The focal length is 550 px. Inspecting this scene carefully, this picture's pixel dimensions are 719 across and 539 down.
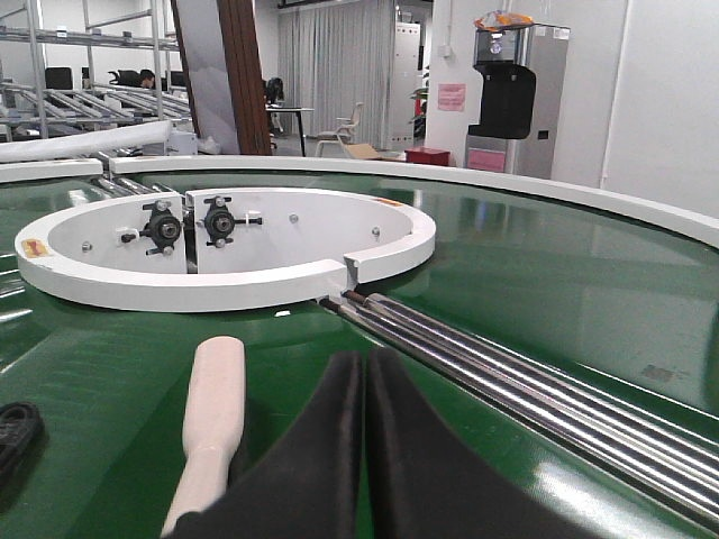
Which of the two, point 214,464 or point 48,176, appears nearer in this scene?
point 214,464

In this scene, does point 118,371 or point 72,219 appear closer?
point 118,371

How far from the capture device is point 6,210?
1.082m

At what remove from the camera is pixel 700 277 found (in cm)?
82.4

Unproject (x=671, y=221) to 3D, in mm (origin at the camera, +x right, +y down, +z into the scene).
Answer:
(609, -58, 1096)

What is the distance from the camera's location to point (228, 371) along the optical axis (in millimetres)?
406

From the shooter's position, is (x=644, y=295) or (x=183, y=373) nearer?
(x=183, y=373)

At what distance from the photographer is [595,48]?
3396 mm

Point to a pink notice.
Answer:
[453, 99]

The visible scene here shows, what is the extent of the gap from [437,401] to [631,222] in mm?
869

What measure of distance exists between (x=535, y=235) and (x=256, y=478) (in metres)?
1.028

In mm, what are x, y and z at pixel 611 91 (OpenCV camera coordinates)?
(1512, -962, 3364)

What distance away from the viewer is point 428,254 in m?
0.835

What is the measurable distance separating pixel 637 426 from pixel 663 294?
0.358 metres

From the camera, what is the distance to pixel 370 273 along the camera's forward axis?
728mm

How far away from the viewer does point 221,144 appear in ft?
7.415

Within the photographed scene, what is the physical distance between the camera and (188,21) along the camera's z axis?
219.7cm

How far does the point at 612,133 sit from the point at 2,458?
3.617 meters
